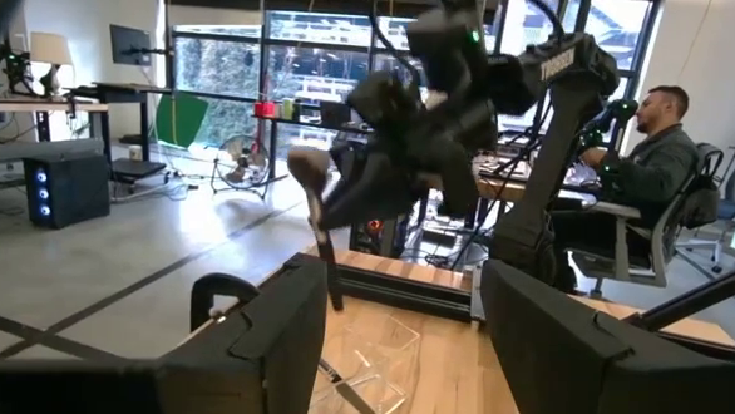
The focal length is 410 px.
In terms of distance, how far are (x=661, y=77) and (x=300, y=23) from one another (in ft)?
11.293

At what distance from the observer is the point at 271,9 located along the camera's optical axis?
4302 millimetres

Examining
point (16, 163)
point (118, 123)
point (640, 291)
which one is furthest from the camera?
point (118, 123)

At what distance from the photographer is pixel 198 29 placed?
4.539 meters

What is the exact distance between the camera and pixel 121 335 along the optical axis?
1820 millimetres

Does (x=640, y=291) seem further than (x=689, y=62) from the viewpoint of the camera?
No

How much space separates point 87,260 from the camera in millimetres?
2456

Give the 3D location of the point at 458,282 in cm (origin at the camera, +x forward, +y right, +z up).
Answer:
(71.8, 16.1, -13.5)

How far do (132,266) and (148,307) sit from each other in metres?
0.519

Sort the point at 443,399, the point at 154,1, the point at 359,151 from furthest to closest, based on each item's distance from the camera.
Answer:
the point at 154,1, the point at 443,399, the point at 359,151

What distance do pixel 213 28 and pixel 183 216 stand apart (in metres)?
2.343

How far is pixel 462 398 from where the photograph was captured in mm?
456

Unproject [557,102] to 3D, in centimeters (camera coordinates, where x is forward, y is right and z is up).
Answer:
(59.1, 27.9, 15.3)

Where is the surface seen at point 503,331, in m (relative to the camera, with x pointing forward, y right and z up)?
(0.092, 0.031, -0.029)

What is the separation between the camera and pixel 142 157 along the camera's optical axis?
4028 millimetres

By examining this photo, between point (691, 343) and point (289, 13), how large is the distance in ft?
14.749

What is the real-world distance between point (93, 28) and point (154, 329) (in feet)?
10.706

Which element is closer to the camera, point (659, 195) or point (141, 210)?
point (659, 195)

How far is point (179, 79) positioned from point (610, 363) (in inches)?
209.78

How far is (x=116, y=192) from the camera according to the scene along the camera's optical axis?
3.571 meters

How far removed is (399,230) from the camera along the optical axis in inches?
95.06

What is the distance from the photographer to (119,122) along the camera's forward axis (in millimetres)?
3775

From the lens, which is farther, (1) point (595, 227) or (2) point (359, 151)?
(1) point (595, 227)
